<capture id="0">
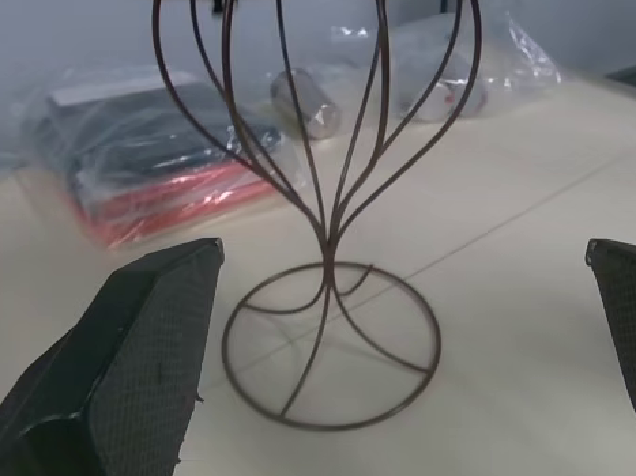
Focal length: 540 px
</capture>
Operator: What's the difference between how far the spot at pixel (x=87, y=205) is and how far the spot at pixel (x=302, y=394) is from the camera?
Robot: The camera's distance to the spot at pixel (x=87, y=205) is greater than its distance to the spot at pixel (x=302, y=394) by 11.8 centimeters.
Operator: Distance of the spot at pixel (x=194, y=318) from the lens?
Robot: The spot at pixel (x=194, y=318) sits 8.8 centimeters from the camera.
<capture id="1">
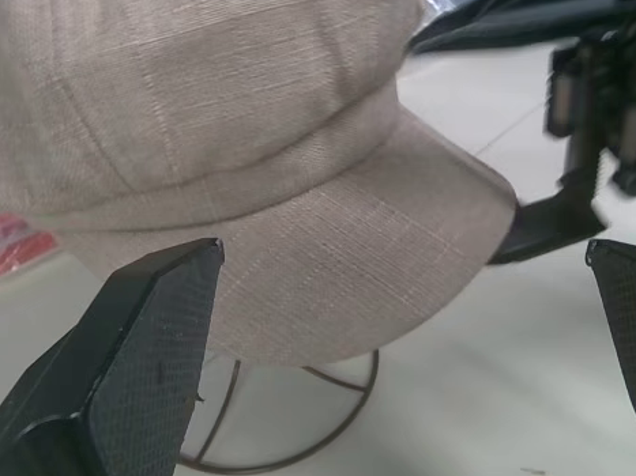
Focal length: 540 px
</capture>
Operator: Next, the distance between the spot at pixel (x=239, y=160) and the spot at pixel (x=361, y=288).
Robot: A string stretched from the spot at pixel (x=239, y=160) to the spot at pixel (x=361, y=288) would measure 5.2 centimeters.
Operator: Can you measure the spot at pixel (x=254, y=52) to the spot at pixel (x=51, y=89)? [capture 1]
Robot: Between the spot at pixel (x=254, y=52) and the spot at pixel (x=51, y=89), the distance is 4.5 centimeters.
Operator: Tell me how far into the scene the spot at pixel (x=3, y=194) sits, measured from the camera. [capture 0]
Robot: The distance from the camera to the spot at pixel (x=3, y=194) is 55.9 centimeters.
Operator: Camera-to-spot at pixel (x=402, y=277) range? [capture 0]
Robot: The spot at pixel (x=402, y=277) is at a depth of 43.5 centimeters.
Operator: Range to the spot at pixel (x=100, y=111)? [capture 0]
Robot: Along the camera's viewing axis, the spot at pixel (x=100, y=111) is 54.7 centimeters out.
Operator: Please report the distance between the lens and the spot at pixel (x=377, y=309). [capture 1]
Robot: The spot at pixel (x=377, y=309) appears at a camera distance of 15.8 centimeters.
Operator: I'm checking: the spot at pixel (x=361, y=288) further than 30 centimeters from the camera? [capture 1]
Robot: No.
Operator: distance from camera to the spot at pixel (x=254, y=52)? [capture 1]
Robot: The spot at pixel (x=254, y=52) sits 12.6 centimeters from the camera.
